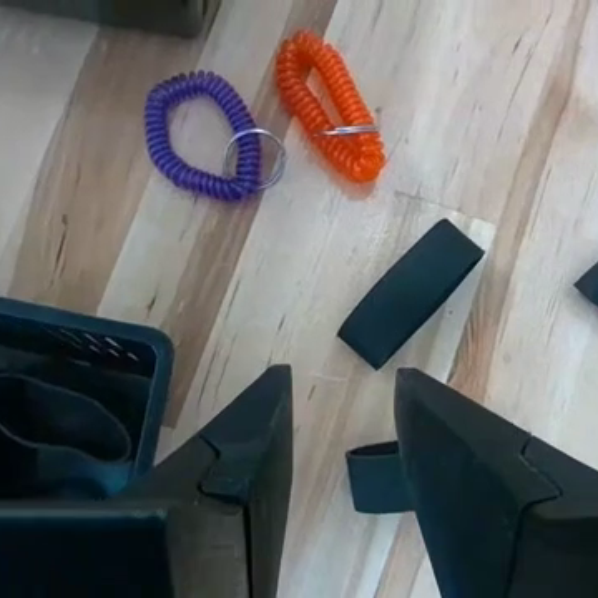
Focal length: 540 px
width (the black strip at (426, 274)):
0.021 metres
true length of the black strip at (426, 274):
0.057 metres
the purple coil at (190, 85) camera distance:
0.207 metres
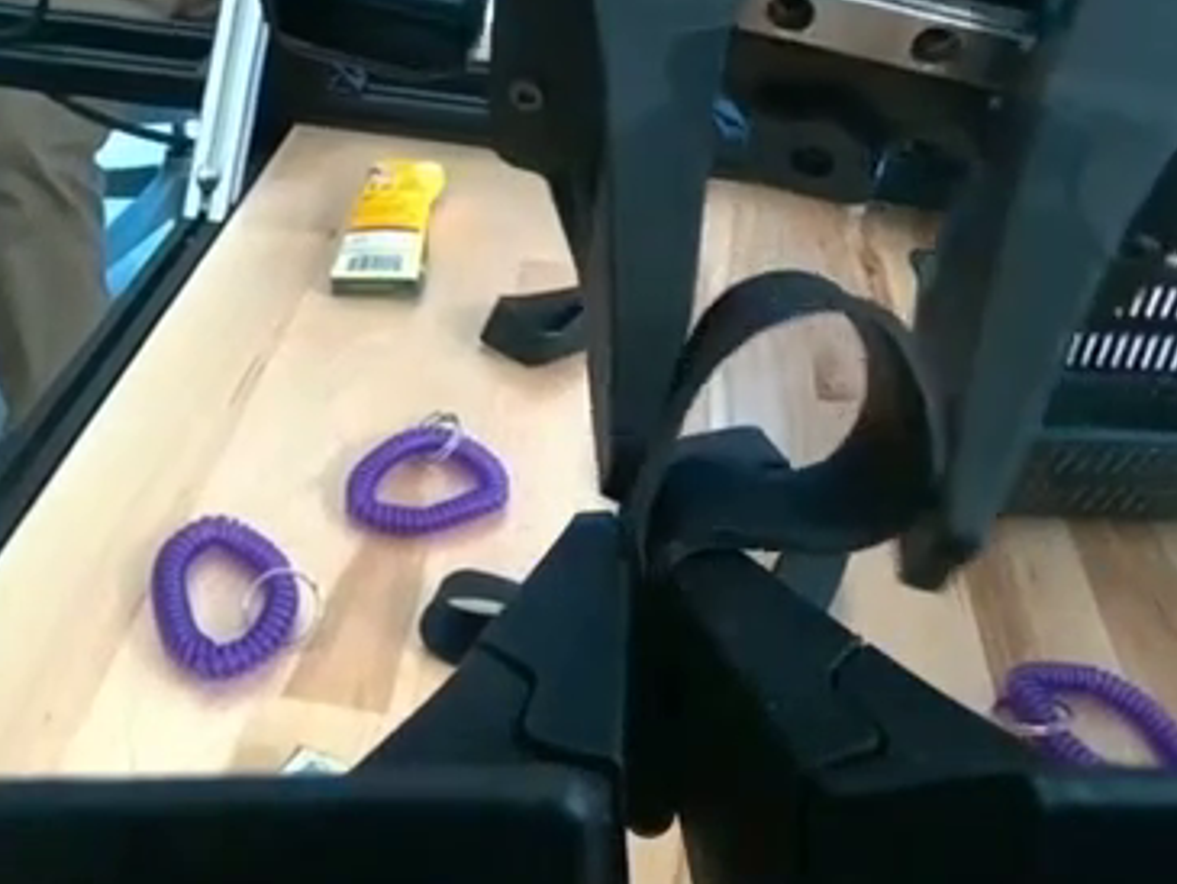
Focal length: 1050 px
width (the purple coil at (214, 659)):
0.043 metres
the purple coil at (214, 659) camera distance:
0.297 metres
